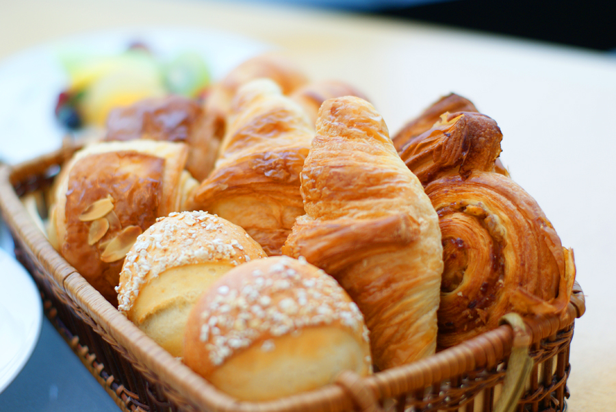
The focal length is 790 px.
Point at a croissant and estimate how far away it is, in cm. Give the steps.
Pixel: (371, 230)
Edges: (330, 100), (414, 359)
Size in the image = sqrt((414 - 330)^2 + (359 - 100)^2) = 272 px
True size ≈ 11.0 cm
Distance = focal length * true size / size in the image = 790 * 11.0 / 272 = 31.9 cm
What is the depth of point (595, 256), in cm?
44.2
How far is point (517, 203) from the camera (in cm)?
31.9
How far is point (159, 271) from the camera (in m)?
0.329
